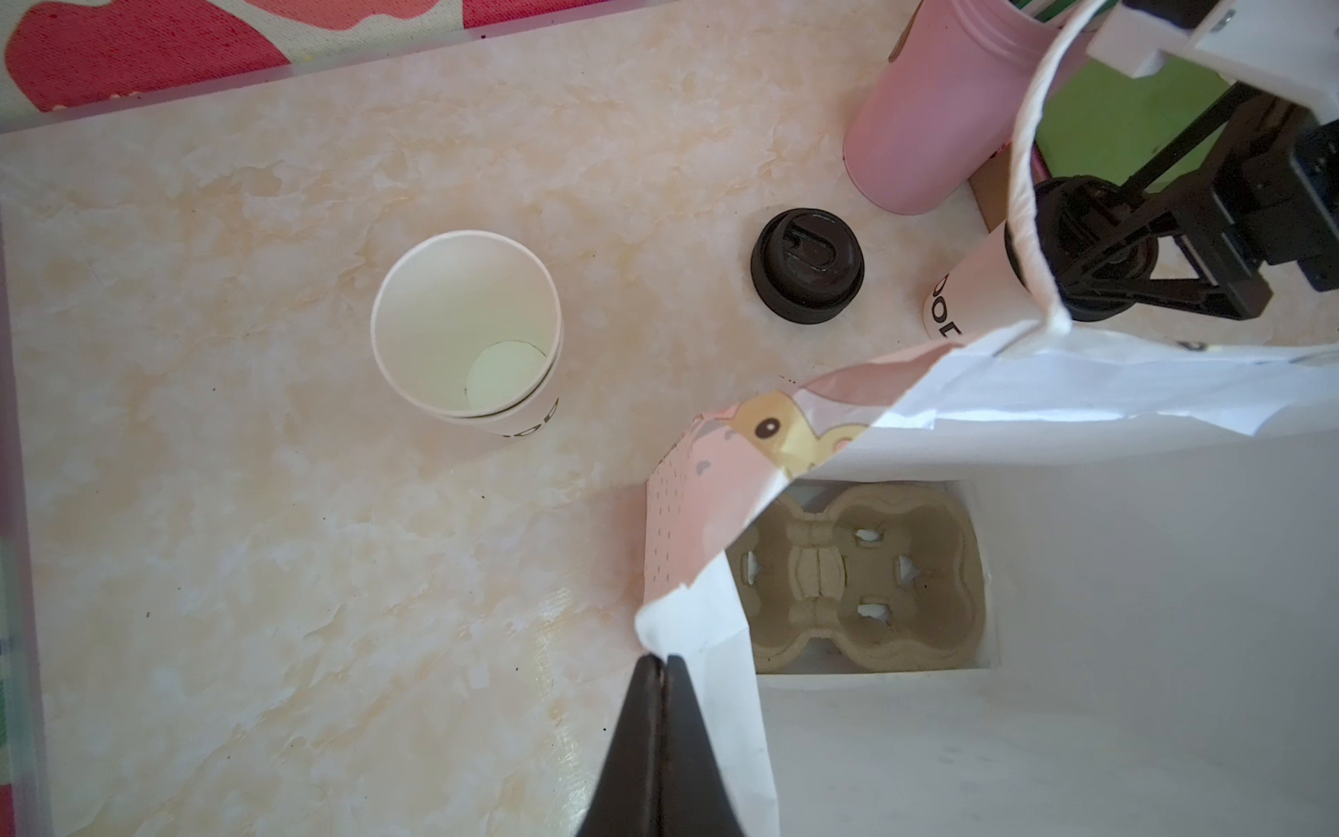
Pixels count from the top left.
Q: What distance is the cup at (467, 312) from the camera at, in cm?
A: About 28.3 cm from the camera.
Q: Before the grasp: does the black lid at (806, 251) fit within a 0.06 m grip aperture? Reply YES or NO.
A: NO
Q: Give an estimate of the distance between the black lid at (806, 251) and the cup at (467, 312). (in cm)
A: Just about 25.3 cm.
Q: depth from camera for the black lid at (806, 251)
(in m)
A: 0.367 m.
